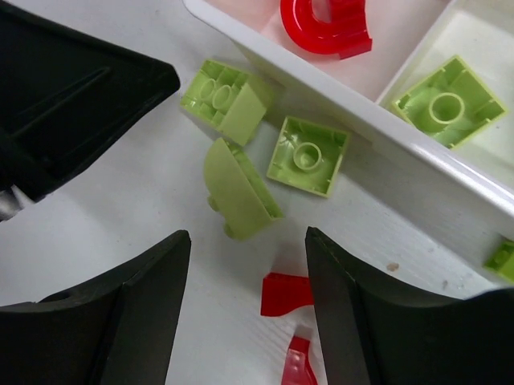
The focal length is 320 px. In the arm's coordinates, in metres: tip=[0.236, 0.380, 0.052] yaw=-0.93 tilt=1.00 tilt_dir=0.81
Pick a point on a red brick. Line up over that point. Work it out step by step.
Red brick: pixel (285, 293)
Going straight down, the gripper lands at: (247, 235)
Gap right in the picture ≈ 0.014 m
Gap up in the picture ≈ -0.030 m
Picture right, in the arm's axes = (cos(yaw), sin(yaw)) = (cos(-0.93), sin(-0.93)) = (0.598, -0.802)
Picture up, in the arm's axes = (-sin(yaw), cos(yaw)) = (0.802, 0.598)
Move = gap right * picture right + gap up * picture up = 0.014 * (0.598, -0.802) + (-0.030) * (0.802, 0.598) = (-0.016, -0.029) m
Goal = tip + move = (0.236, 0.380) + (-0.016, -0.029) = (0.220, 0.351) m
Length of the move = sqrt((-0.016)^2 + (-0.029)^2) = 0.033 m
Lined up before the move (within 0.02 m)? 0.033 >= 0.02, so no
